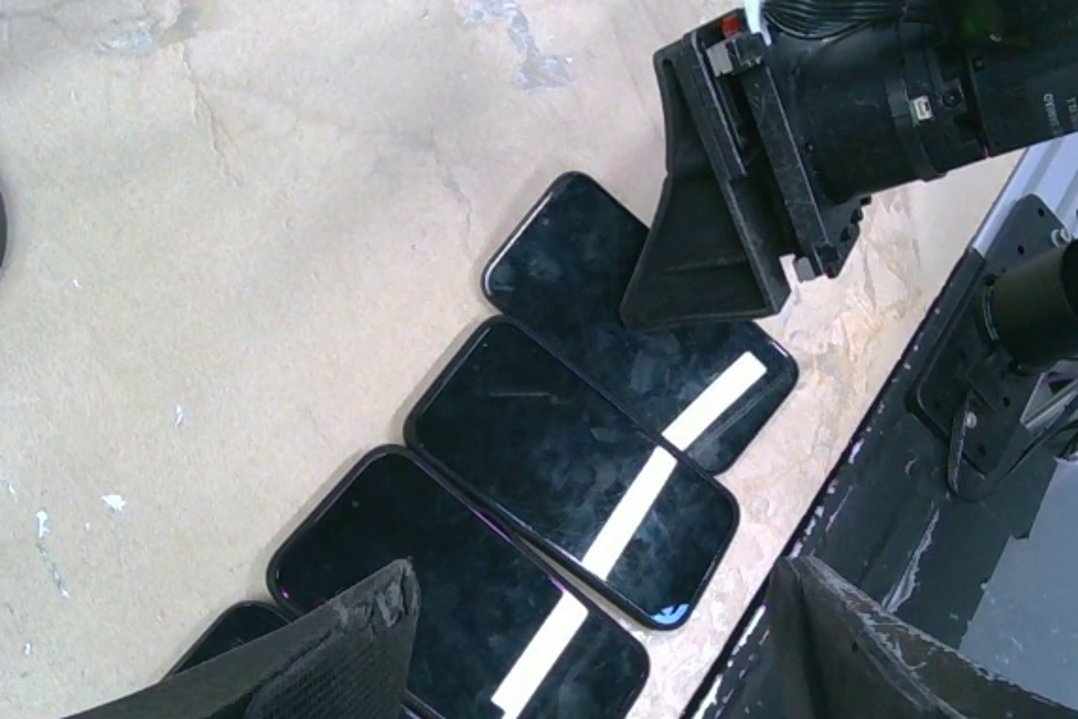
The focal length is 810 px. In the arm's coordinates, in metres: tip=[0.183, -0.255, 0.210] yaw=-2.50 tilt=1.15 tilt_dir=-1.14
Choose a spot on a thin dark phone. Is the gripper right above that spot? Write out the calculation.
Thin dark phone: at (249, 616)
Spot straight below the gripper: (421, 623)
Gap right in the image ≈ -0.062 m
Gap up in the image ≈ 0.000 m
Image right, in the arm's axes = (cos(yaw), sin(yaw)) = (cos(-2.50), sin(-2.50)) = (-0.801, -0.598)
Image up, in the arm's axes = (-sin(yaw), cos(yaw)) = (0.598, -0.801)
Move = gap right × image right + gap up × image up = -0.062 × (-0.801, -0.598) + 0.000 × (0.598, -0.801) = (0.050, 0.037) m
New position = tip + move = (0.183, -0.255) + (0.050, 0.037) = (0.233, -0.218) m
Length of the move = √(0.050² + 0.037²) = 0.062 m
Lined up (within 0.02 m)? 0.062 ≥ 0.02, so no
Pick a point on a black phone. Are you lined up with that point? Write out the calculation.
Black phone: at (525, 678)
Spot straight below the gripper: (421, 623)
Gap right in the image ≈ 0.042 m
Gap up in the image ≈ -0.021 m
Image right, in the arm's axes = (cos(yaw), sin(yaw)) = (cos(-2.50), sin(-2.50)) = (-0.801, -0.598)
Image up, in the arm's axes = (-sin(yaw), cos(yaw)) = (0.598, -0.801)
Move = gap right × image right + gap up × image up = 0.042 × (-0.801, -0.598) + (-0.021) × (0.598, -0.801) = (-0.046, -0.008) m
New position = tip + move = (0.183, -0.255) + (-0.046, -0.008) = (0.137, -0.263) m
Length of the move = √((-0.046)² + (-0.008)²) = 0.047 m
Lined up (within 0.02 m)? 0.047 ≥ 0.02, so no
